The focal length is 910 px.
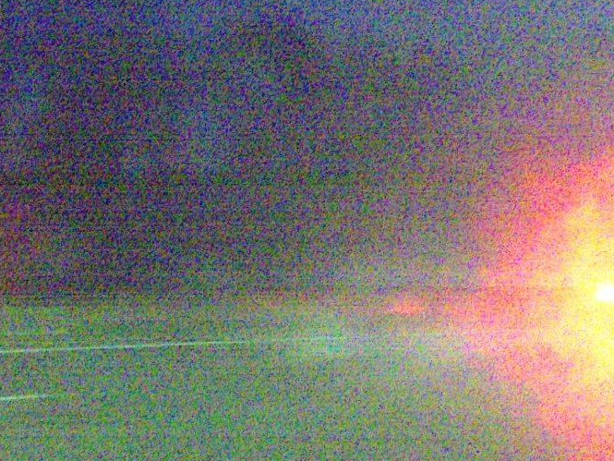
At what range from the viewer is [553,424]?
853cm

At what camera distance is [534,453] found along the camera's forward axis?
7.34 metres

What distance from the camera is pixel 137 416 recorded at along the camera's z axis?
8.03 m

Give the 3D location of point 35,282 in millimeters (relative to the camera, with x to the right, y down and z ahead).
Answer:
(-4396, 799, 14220)

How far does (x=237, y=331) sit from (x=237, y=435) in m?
9.02

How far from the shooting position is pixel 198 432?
24.3ft

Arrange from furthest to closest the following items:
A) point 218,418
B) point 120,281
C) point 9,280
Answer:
point 120,281
point 9,280
point 218,418

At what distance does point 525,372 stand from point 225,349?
3.95 m

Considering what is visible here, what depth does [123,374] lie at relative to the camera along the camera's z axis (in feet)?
34.2

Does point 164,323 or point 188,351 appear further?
point 164,323

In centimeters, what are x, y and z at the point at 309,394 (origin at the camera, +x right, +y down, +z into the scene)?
(0, 161, 946)

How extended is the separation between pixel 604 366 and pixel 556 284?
16.8ft

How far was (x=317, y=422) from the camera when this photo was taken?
26.6 ft

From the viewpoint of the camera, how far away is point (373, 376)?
432 inches

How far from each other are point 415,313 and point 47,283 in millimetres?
8551

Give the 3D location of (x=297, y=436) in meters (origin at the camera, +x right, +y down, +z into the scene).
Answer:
(-0.09, 1.61, 7.49)

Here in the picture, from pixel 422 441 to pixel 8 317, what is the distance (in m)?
8.48

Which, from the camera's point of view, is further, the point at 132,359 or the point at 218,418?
the point at 132,359

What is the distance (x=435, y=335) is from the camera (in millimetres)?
16750

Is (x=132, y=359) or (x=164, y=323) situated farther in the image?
(x=164, y=323)

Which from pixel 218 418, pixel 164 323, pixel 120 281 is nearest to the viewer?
pixel 218 418

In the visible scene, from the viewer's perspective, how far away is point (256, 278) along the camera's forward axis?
2098 centimetres

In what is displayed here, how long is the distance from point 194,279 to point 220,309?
3318 mm
